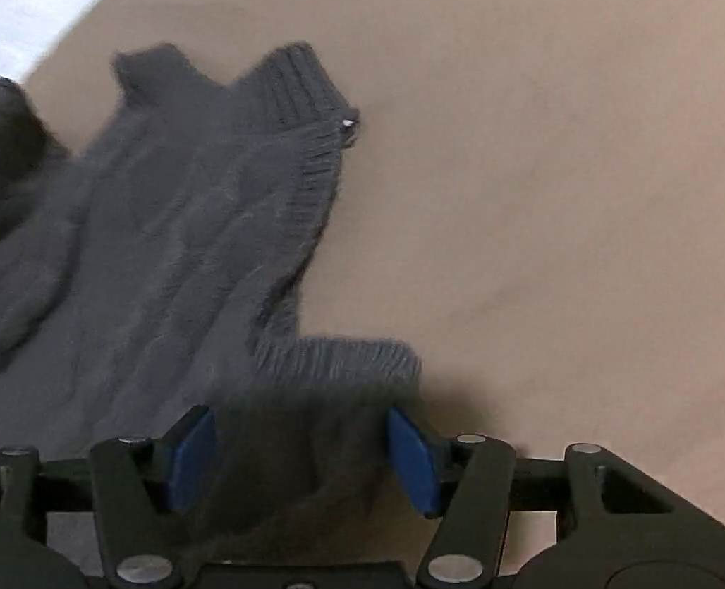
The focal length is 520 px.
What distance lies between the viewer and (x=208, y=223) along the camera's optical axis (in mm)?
208

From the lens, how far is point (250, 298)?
0.19 meters

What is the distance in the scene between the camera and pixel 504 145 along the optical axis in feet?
0.61

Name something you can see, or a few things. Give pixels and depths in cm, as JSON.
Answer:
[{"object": "brown bed", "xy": [589, 127], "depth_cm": 17.5}]

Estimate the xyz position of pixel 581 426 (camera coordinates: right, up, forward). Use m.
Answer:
(0.068, -0.039, 0.146)

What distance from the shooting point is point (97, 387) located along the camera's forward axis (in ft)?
0.64

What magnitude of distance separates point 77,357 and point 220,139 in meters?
0.12

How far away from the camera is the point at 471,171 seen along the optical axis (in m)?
0.19

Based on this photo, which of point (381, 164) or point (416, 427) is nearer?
point (416, 427)

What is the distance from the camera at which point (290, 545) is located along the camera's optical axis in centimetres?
14.5

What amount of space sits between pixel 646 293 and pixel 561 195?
0.04m

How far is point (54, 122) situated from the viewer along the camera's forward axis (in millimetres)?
348

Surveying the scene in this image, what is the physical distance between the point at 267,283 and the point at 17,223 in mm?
210

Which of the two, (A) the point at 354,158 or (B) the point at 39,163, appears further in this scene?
(B) the point at 39,163

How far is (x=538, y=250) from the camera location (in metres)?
0.17

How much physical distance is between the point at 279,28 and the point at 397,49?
0.08 m

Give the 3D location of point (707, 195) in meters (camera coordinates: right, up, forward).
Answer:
(0.121, 0.034, 0.150)
